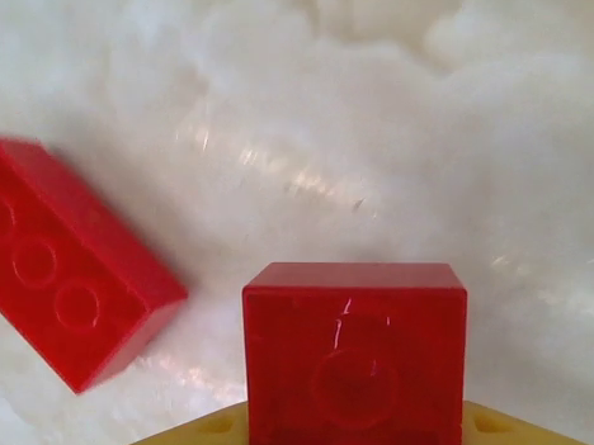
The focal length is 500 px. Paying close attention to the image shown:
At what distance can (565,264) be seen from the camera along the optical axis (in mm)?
118

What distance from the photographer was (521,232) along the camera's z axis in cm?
12.1

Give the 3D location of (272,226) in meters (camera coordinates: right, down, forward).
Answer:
(-0.006, 0.001, 0.138)

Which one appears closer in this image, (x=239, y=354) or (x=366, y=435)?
(x=366, y=435)

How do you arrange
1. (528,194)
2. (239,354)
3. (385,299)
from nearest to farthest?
(385,299)
(528,194)
(239,354)

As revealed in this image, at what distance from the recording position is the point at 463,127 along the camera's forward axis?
124mm

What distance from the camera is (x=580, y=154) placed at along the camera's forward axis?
11.7 cm

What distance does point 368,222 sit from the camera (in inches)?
5.15

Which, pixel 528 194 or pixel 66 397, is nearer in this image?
pixel 528 194

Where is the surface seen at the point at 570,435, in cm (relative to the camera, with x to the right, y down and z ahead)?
(6.9, 5.4, 11.9)

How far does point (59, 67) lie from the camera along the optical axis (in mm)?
153

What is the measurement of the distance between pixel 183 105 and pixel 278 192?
3.7 centimetres

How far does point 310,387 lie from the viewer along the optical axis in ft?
0.228

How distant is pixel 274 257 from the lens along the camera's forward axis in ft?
0.452

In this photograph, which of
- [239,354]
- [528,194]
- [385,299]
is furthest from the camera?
[239,354]

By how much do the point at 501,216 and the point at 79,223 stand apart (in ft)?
0.351

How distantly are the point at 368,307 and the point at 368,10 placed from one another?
91 millimetres

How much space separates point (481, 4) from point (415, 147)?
3.9 cm

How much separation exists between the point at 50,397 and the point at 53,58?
10.2cm

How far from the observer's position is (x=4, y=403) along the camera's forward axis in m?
0.162

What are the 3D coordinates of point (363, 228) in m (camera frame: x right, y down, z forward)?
(0.018, 0.002, 0.131)

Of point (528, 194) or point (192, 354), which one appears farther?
point (192, 354)

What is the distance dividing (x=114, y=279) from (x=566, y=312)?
0.369ft
